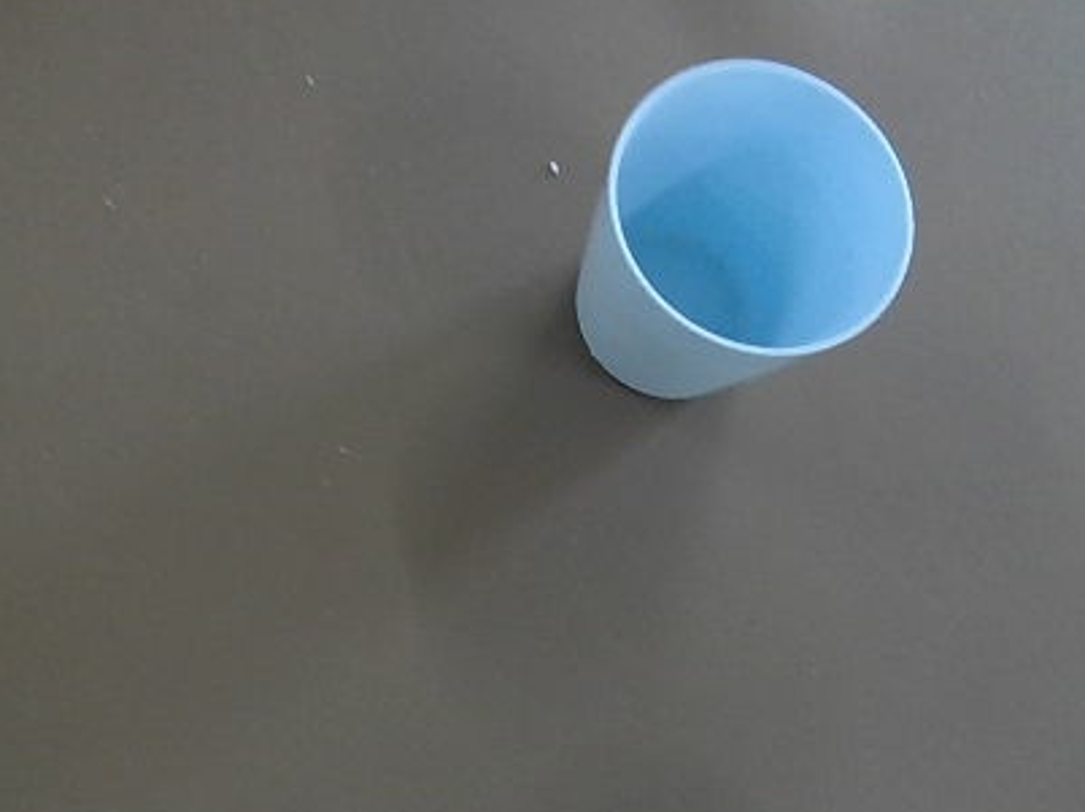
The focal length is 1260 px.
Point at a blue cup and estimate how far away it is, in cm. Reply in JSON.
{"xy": [754, 214], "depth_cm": 35.8}
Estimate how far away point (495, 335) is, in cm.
36.2
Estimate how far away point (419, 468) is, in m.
0.348
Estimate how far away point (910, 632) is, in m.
0.367
